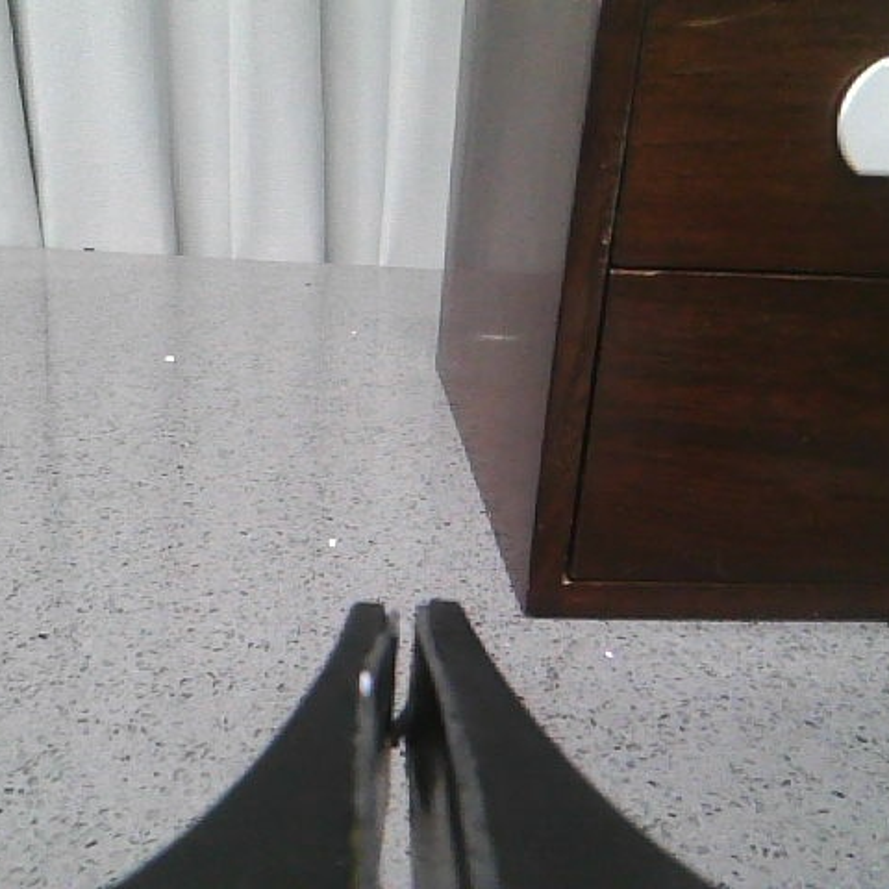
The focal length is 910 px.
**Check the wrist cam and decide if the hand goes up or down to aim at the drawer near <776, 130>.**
up

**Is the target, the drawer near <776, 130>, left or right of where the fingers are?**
right

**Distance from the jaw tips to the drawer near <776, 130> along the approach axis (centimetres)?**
15.5 cm

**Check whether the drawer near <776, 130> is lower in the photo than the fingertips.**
no

